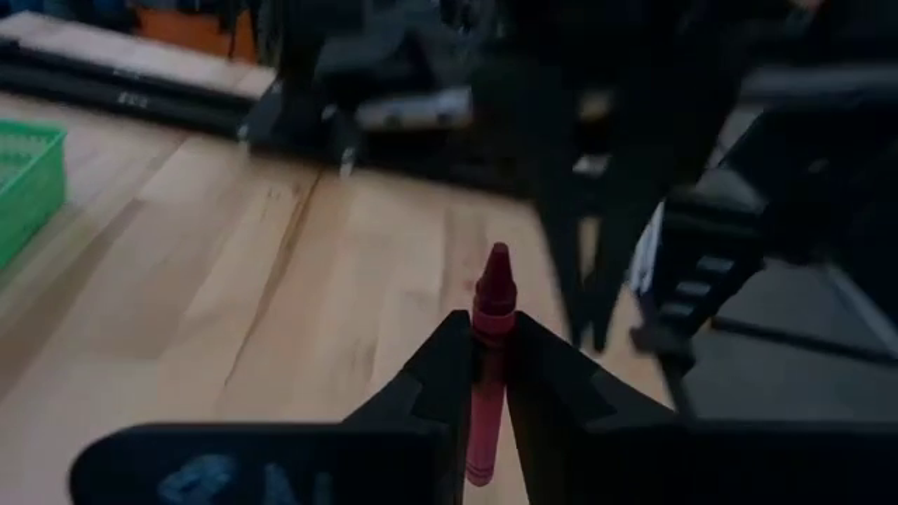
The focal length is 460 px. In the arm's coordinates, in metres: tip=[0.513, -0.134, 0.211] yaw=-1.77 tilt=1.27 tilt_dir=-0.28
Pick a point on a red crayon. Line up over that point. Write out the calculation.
Red crayon: pixel (488, 337)
Where the gripper would land: below the picture
Gap right in the picture ≈ -0.006 m
Gap up in the picture ≈ -0.011 m, after correcting for the viewing angle (in raw pixels, the point is above the landing spot)
Picture right, in the arm's axes = (cos(yaw), sin(yaw)) = (cos(-1.77), sin(-1.77)) = (-0.198, -0.980)
Picture up, in the arm's axes = (-sin(yaw), cos(yaw)) = (0.980, -0.198)
Move = gap right × picture right + gap up × picture up = -0.006 × (-0.198, -0.980) + (-0.011) × (0.980, -0.198) = (-0.010, 0.008) m
Goal = tip + move = (0.513, -0.134) + (-0.010, 0.008) = (0.503, -0.126) m
Distance to move = √((-0.010)² + 0.008²) = 0.013 m
Lined up already (within 0.02 m)? 0.013 < 0.02, so yes
